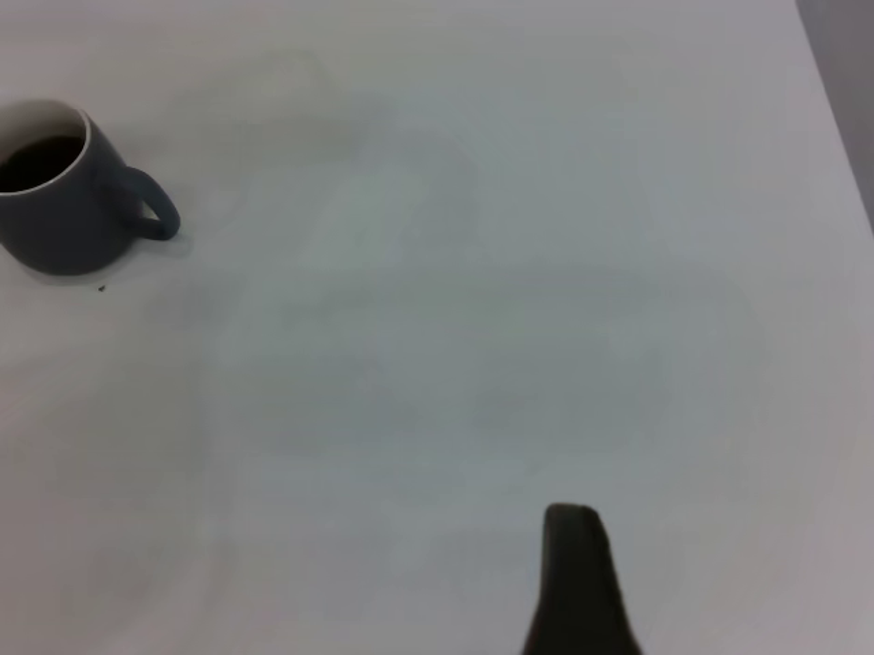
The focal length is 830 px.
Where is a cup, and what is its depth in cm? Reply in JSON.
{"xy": [71, 198], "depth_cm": 51.2}
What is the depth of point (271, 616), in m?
0.45
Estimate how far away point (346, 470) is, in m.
0.49
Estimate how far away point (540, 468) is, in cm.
49.3
